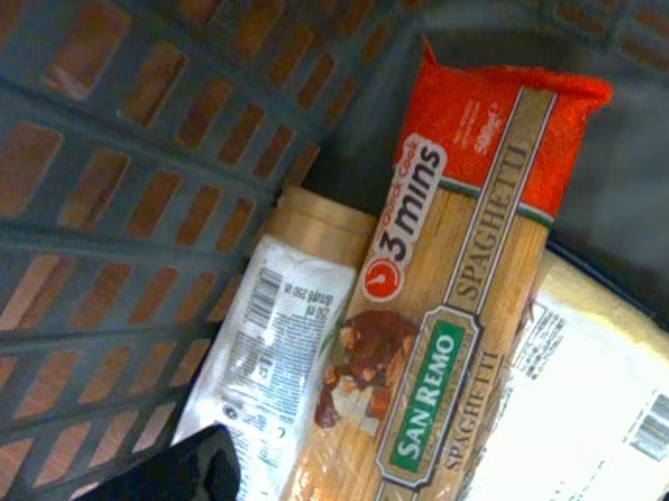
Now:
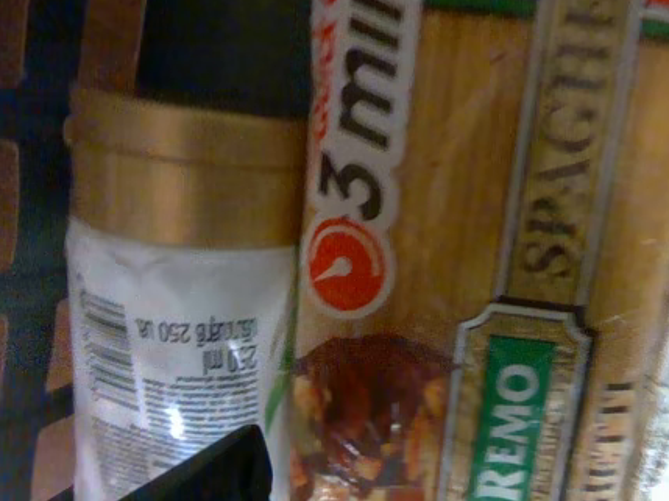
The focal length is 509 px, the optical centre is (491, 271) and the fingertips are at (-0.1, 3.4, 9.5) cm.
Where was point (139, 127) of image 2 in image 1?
[310, 204]
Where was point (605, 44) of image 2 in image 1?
[502, 213]
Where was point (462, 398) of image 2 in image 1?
[419, 347]
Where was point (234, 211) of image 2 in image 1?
[338, 247]
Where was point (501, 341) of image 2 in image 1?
[441, 323]
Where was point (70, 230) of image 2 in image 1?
[264, 241]
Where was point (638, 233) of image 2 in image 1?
[508, 289]
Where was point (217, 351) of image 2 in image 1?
[314, 307]
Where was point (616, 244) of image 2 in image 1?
[497, 291]
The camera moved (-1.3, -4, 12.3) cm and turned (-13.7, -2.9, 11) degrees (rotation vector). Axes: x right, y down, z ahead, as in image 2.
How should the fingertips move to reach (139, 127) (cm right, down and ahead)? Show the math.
Match in image 1: (310, 204)
Lens distortion: small
Corrected for the turn = (310, 204) rotated by (13.7, 2.9, -11) degrees = (308, 113)
Disparity in x = 308 - 139 = 169 px
Pixels from centre = 308 - 491 = -183 px
Depth = (focal length * move right - pixels from centre * move ahead) / disparity = (509 * (-1.3) - (-183) * 12.3) / 169 = (-661.7 - (-2250.9)) / 169 = 1589.2 / 169 = 9.4 cm
Right of the camera = (x - centre x) * depth / focal length = (139 - 491) * 9.4 / 509 = -6.5 cm
Down from the camera = (y - centre y) * depth / focal length = (127 - 271) * 9.4 / 509 = -2.7 cm
Offset = (right, down, depth) - fingertips = (-6.5, -2.7, 9.4) - (-0.1, 3.4, 9.5) = (-6.4, -6.1, -0.1) cm
Is that point where the fingertips would close? no
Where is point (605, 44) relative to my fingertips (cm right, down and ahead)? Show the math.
Match in image 1: (502, 213)
Lens distortion: small
Corrected for the turn = (502, 213) rotated by (13.7, 2.9, -11) degrees = (505, 81)
Disparity in x = 505 - 605 = -100 px
Pixels from centre = 505 - 491 = 14 px
Depth = (focal length * move right - pixels from centre * move ahead) / disparity = (509 * (-1.3) - 14 * 12.3) / (-100) = (-661.7 - 172.2) / (-100) = -833.9 / (-100) = 8.3 cm
Right of the camera = (x - centre x) * depth / focal length = (605 - 491) * 8.3 / 509 = 1.9 cm
Down from the camera = (y - centre y) * depth / focal length = (44 - 271) * 8.3 / 509 = -3.7 cm
Offset = (right, down, depth) - fingertips = (1.9, -3.7, 8.3) - (-0.1, 3.4, 9.5) = (2.0, -7.1, -1.2) cm
Is that point where the fingertips would close? no
